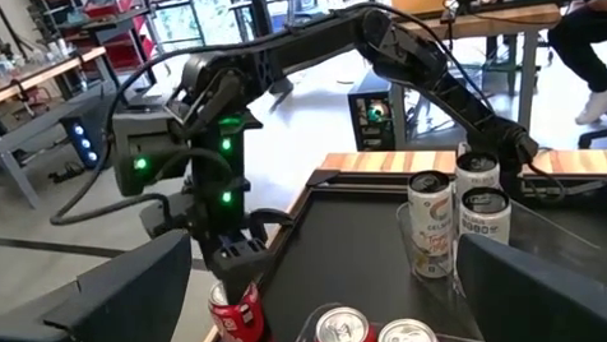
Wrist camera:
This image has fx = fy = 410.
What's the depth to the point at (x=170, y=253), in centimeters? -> The point at (x=170, y=253) sits about 9.0 centimeters away.
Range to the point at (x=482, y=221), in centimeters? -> It's about 48.7 centimeters away.
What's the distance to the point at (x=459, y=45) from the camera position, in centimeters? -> It's 320.1 centimeters away.
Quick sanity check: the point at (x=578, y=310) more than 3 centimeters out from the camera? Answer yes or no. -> yes
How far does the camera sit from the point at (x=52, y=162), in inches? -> The depth is 124.1 inches.
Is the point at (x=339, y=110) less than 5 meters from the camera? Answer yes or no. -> yes
